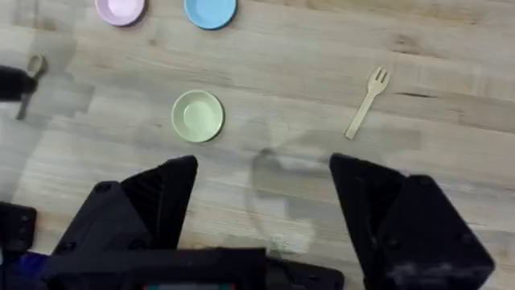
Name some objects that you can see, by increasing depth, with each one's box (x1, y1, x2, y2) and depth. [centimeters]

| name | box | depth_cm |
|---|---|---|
| wooden fork | [345, 67, 389, 139] | 43.1 |
| green bowl | [171, 90, 225, 143] | 45.1 |

